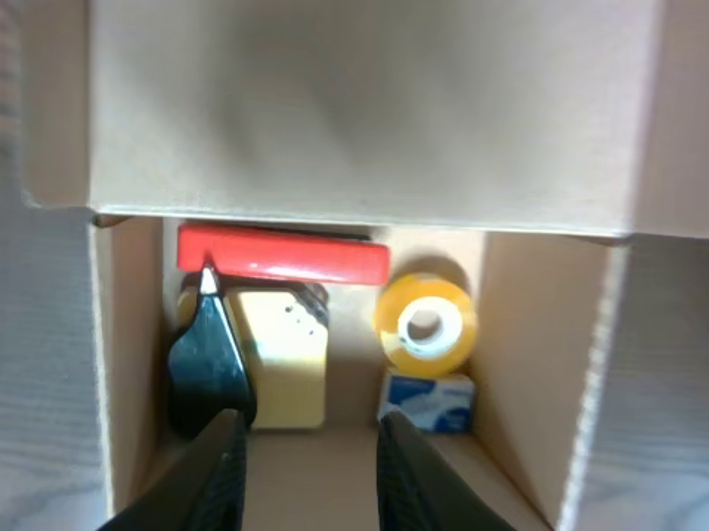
Turn this photo upside down. Is the yellow tape roll then to the right or left of the gripper? Return JSON.

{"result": "left"}

Once the picture is given a quarter turn to the right, is the yellow tape roll positioned higher or lower than the red bar? Return JSON.

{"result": "lower"}

Discarding the one that sits lower in the picture, which of the red bar or the yellow tape roll is kept? Return JSON.

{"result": "the red bar"}

